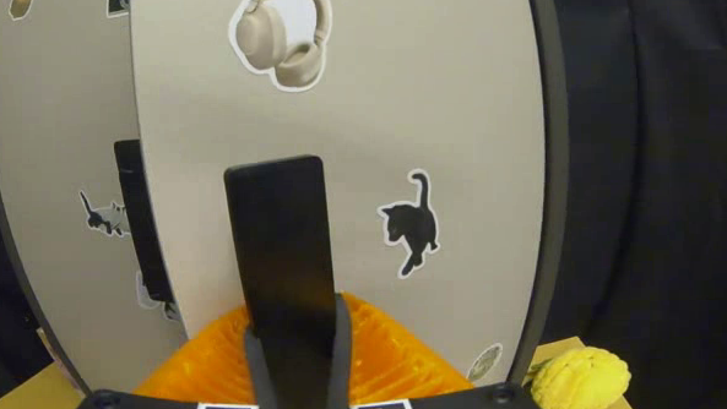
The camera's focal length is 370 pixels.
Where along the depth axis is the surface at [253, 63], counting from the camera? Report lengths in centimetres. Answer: 10.1
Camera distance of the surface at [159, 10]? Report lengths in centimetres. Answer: 8.1
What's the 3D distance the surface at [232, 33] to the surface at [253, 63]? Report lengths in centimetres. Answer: 1.2
